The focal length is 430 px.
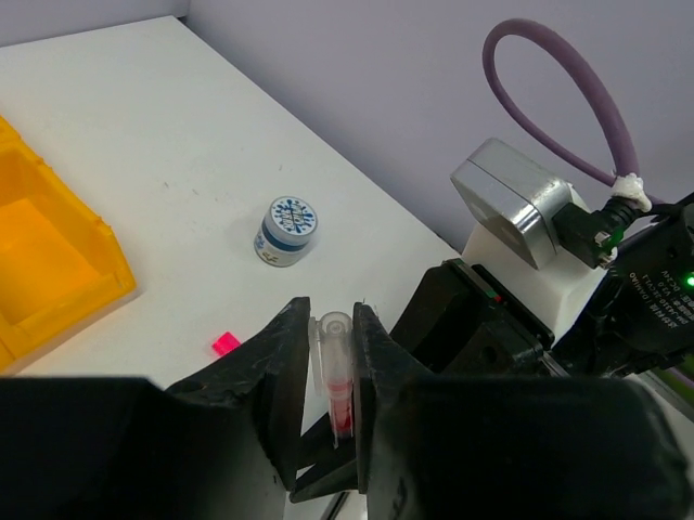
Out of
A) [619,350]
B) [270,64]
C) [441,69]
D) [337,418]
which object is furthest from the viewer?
[270,64]

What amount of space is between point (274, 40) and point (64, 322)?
580 mm

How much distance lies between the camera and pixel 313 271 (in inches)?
22.97

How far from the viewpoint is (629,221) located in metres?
0.148

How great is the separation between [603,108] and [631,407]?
0.524 feet

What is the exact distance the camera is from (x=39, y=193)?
0.436m

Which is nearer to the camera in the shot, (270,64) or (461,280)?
(461,280)

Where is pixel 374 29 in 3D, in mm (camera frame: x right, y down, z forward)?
(42, -355, 641)

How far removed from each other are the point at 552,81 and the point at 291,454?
2.009 feet

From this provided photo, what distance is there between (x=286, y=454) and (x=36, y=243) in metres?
0.473

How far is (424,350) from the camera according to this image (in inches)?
7.79

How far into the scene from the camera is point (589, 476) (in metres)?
0.029

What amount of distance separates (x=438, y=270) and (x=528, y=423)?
0.164 m

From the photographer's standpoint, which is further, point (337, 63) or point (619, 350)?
point (337, 63)

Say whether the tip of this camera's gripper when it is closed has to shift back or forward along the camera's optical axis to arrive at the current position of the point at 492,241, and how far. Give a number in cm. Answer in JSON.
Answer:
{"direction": "forward", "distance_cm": 4.1}

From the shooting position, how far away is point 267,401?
0.243 feet

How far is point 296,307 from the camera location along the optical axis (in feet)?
0.444

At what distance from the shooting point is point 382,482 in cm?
5.4

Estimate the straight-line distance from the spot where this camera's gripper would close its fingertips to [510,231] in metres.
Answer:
0.073

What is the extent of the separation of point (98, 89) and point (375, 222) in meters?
0.449

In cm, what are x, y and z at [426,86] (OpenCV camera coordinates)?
(12.2, -27.2, 64.9)

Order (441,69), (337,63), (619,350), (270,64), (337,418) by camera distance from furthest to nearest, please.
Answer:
(270,64), (337,63), (441,69), (619,350), (337,418)

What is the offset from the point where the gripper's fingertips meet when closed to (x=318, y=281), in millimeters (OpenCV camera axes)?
(-33, 7, 428)

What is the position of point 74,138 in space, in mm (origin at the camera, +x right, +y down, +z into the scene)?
(-348, -161, 538)

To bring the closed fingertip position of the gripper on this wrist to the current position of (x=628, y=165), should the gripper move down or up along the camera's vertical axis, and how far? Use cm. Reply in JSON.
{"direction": "up", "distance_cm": 5.2}

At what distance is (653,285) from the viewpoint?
19.1 cm
